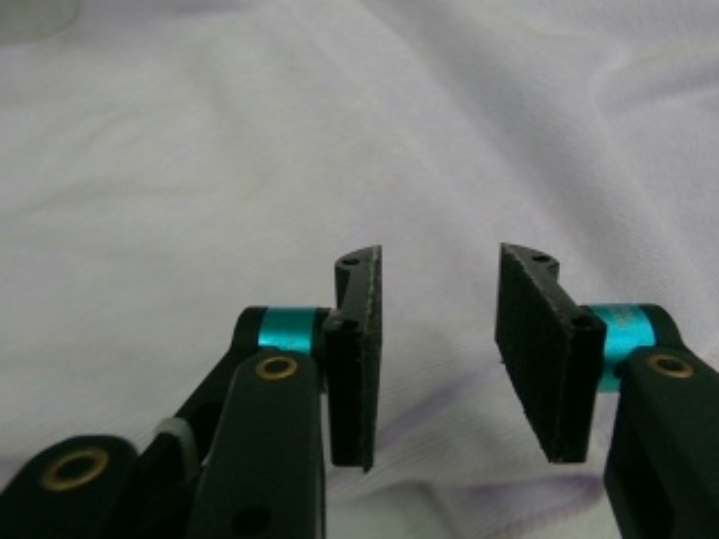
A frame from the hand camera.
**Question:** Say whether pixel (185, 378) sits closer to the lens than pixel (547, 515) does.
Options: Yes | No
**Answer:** No

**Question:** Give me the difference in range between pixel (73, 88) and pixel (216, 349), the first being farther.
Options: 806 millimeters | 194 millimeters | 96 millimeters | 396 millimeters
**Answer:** 96 millimeters

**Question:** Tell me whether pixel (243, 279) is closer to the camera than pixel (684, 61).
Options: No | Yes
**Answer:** Yes

